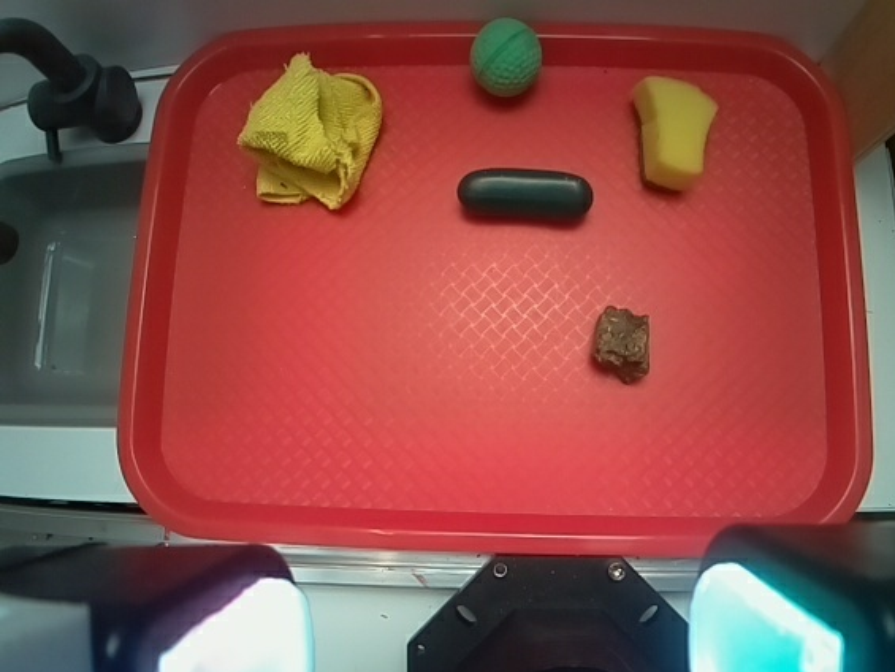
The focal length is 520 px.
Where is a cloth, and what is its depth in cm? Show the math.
Pixel: (314, 133)
Endpoints: (282, 203), (333, 75)
Size in the image = sqrt((333 - 282)^2 + (203 - 75)^2) = 138 px
Physical size ≈ 7.7 cm
Depth = focal length * physical size / size in the image = 520 * 7.7 / 138 = 29.0 cm
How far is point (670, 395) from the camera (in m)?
0.288
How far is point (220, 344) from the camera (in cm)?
29.9
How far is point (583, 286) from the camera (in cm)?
29.5
